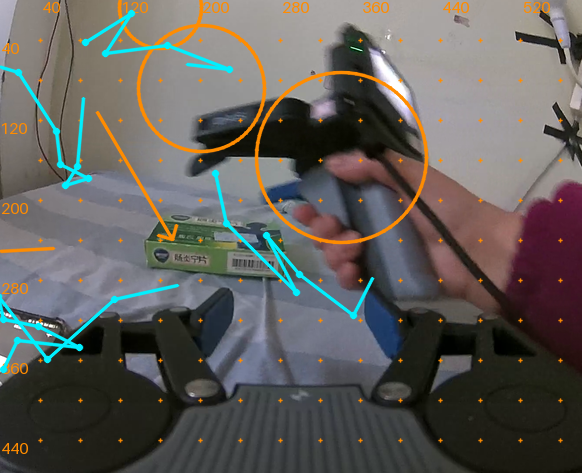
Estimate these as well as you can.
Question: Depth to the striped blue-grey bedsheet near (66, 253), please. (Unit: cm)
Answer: 25.6 centimetres

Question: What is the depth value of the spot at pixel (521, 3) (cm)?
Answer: 37.7 centimetres

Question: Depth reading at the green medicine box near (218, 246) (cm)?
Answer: 27.5 centimetres

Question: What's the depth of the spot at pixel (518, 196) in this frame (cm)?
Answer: 51.0 centimetres

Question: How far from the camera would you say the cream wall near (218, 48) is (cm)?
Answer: 46.7 centimetres

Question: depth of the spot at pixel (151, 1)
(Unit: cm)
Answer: 43.6 centimetres

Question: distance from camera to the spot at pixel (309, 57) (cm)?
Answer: 46.4 centimetres

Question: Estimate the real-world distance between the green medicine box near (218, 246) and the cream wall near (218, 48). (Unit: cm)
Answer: 37.7 centimetres

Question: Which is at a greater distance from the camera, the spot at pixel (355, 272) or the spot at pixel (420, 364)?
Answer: the spot at pixel (355, 272)

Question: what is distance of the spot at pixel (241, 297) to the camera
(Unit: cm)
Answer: 25.9 centimetres

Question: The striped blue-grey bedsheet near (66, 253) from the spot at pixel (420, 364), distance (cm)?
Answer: 30.7 centimetres

